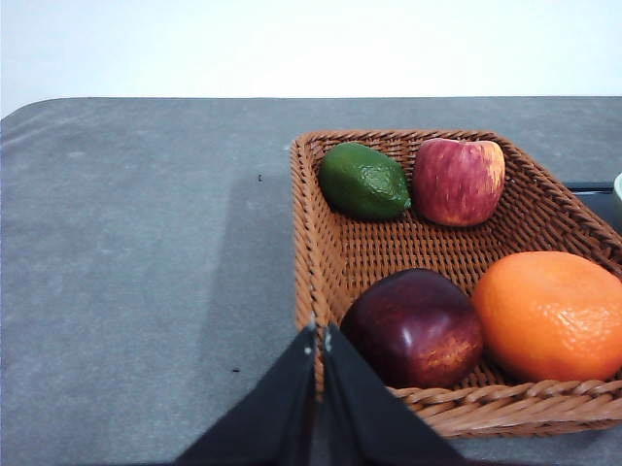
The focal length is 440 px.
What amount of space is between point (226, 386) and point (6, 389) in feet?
0.397

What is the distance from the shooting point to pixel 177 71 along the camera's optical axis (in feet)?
2.179

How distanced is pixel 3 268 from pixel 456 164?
34.7 centimetres

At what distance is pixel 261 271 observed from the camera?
336mm

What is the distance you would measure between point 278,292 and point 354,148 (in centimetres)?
13.8

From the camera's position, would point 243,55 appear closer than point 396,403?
No

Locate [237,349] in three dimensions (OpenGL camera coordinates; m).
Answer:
(-0.053, -0.072, -0.272)

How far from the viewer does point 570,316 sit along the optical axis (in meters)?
0.205

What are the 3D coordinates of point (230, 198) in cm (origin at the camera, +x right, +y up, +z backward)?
(-9.0, 3.3, -42.9)

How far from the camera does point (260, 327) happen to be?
0.288 meters

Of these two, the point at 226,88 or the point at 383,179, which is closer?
the point at 383,179

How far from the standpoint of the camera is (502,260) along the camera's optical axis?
0.247 meters

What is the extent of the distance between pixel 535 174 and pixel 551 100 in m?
0.462

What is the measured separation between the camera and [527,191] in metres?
0.344

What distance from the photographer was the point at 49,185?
1.447ft

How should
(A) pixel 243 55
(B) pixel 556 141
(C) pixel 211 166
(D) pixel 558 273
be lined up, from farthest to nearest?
(A) pixel 243 55 > (B) pixel 556 141 > (C) pixel 211 166 > (D) pixel 558 273

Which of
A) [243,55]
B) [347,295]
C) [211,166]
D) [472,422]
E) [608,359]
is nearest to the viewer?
[472,422]

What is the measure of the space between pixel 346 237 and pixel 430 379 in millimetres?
172

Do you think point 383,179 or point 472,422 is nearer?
point 472,422

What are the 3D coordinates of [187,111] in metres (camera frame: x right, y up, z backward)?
(-0.197, 0.176, -0.641)

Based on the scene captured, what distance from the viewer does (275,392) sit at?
89mm

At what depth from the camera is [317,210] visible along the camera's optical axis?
0.311m

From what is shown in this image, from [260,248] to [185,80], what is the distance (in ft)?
1.398
